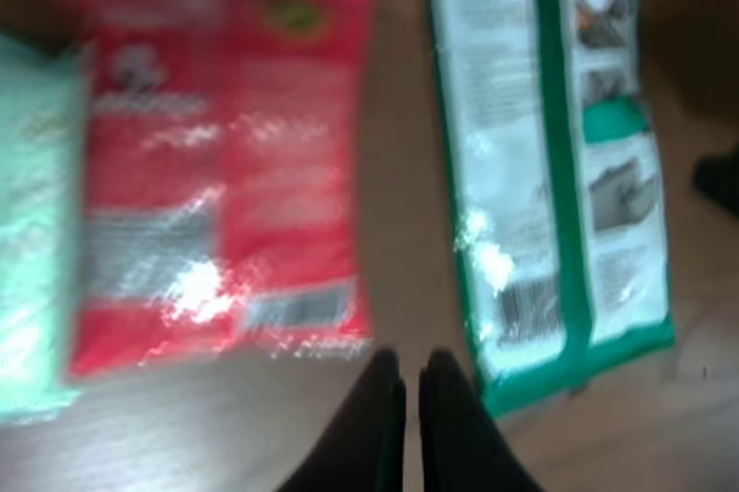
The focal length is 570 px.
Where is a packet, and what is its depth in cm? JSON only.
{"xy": [221, 11], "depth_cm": 20.0}
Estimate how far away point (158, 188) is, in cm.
18.6
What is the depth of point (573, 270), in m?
0.293
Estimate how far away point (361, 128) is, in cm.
25.0
